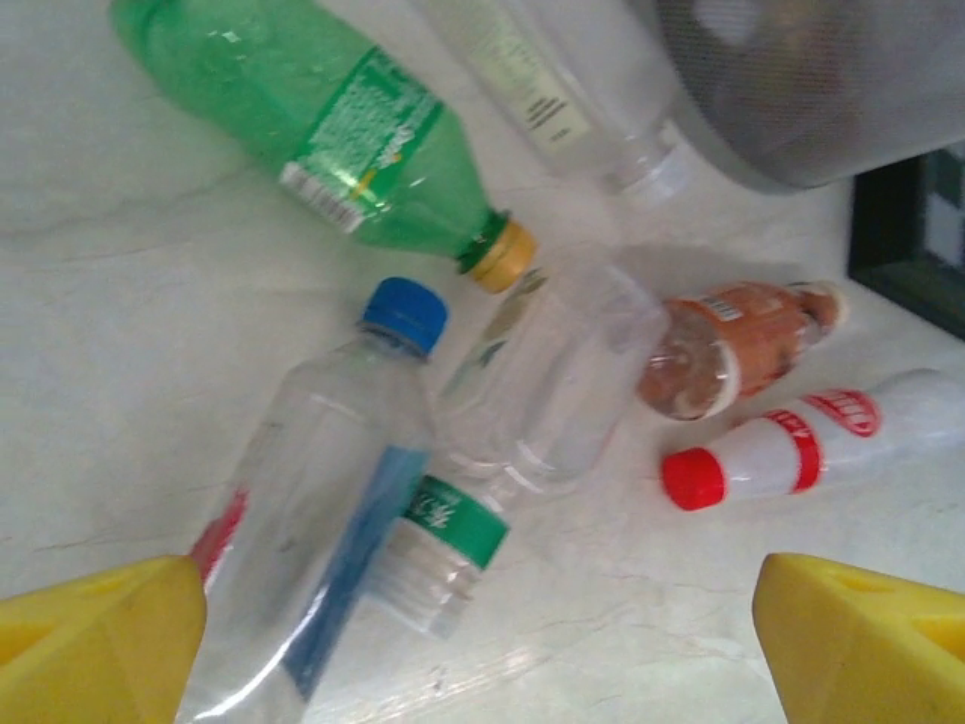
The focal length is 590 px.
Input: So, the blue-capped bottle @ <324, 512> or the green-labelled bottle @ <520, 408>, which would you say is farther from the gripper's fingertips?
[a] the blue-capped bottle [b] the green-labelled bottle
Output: b
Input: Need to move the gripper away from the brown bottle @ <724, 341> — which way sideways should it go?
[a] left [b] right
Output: a
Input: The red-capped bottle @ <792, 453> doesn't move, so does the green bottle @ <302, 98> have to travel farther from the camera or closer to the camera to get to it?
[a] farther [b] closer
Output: a
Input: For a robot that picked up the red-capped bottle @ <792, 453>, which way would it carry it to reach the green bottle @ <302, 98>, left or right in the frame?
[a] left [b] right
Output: a
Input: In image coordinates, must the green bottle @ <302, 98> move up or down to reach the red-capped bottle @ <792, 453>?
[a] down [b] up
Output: a
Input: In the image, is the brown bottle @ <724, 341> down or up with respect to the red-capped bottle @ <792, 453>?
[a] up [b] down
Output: a
